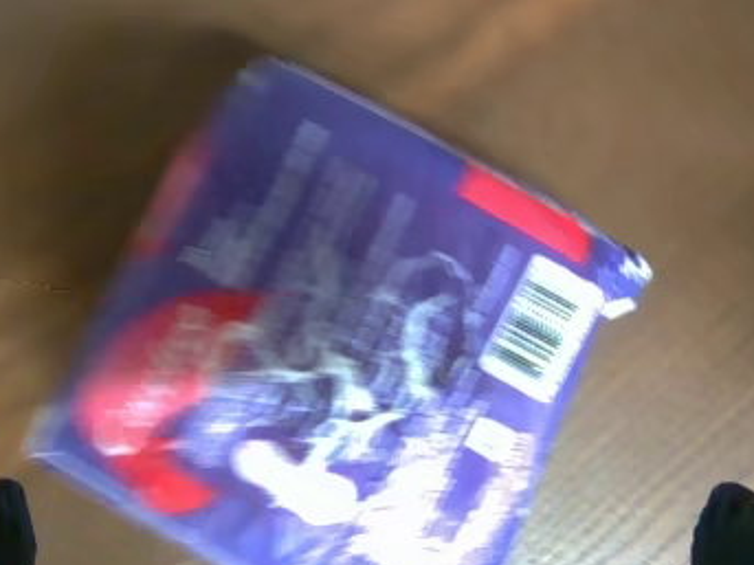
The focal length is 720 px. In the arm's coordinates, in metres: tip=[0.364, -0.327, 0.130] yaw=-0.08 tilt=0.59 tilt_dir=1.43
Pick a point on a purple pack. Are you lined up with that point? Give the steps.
Purple pack: at (311, 410)
Spot straight below the gripper: (339, 456)
Gap right in the picture ≈ -0.007 m
Gap up in the picture ≈ 0.010 m
Picture right, in the arm's axes = (cos(yaw), sin(yaw)) = (cos(-0.08), sin(-0.08)) = (0.997, -0.080)
Picture up, in the arm's axes = (-sin(yaw), cos(yaw)) = (0.080, 0.997)
Move = gap right × picture right + gap up × picture up = -0.007 × (0.997, -0.080) + 0.010 × (0.080, 0.997) = (-0.006, 0.011) m
Target = tip + move = (0.364, -0.327) + (-0.006, 0.011) = (0.358, -0.316) m
Length of the move = √((-0.006)² + 0.011²) = 0.013 m
Lined up (within 0.02 m)? 0.013 < 0.02, so yes
